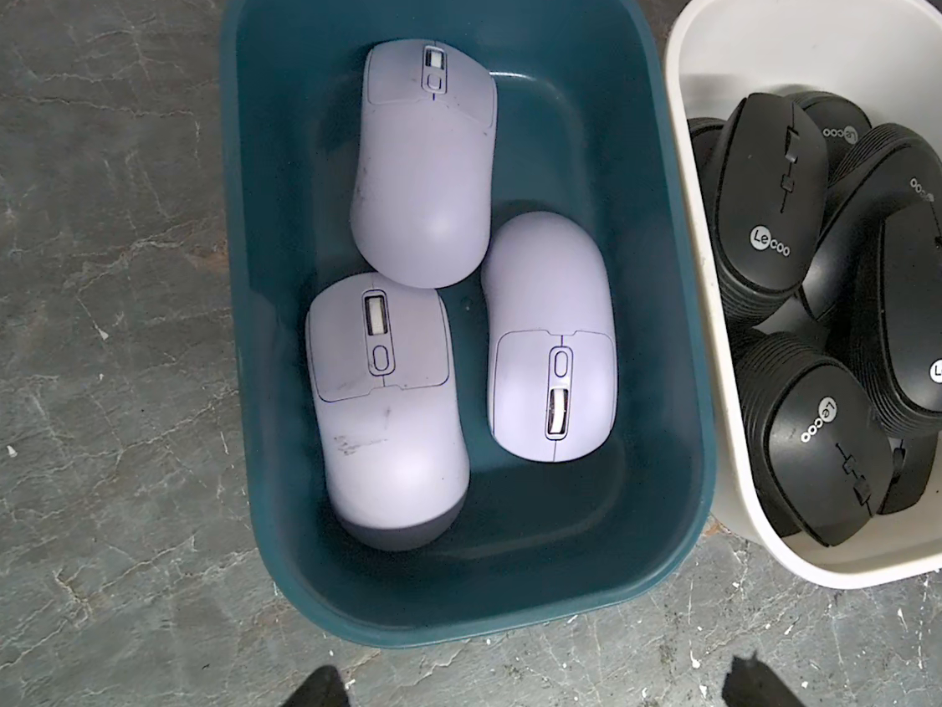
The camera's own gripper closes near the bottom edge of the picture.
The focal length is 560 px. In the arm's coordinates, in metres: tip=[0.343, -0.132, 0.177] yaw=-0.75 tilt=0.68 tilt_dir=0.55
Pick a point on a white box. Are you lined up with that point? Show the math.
White box: at (870, 12)
Going straight down, the gripper lands at: (473, 591)
Offset right in the picture ≈ 0.184 m
Offset up in the picture ≈ 0.248 m
Picture right, in the arm's axes = (cos(yaw), sin(yaw)) = (cos(-0.75), sin(-0.75)) = (0.732, -0.682)
Picture up, in the arm's axes = (-sin(yaw), cos(yaw)) = (0.682, 0.732)
Move = offset right · picture right + offset up · picture up = 0.184 · (0.732, -0.682) + 0.248 · (0.682, 0.732) = (0.304, 0.056) m
Target = tip + move = (0.343, -0.132) + (0.304, 0.056) = (0.647, -0.076) m
Distance to move = √(0.304² + 0.056²) = 0.309 m
Lined up (within 0.02 m)? 0.309 ≥ 0.02, so no
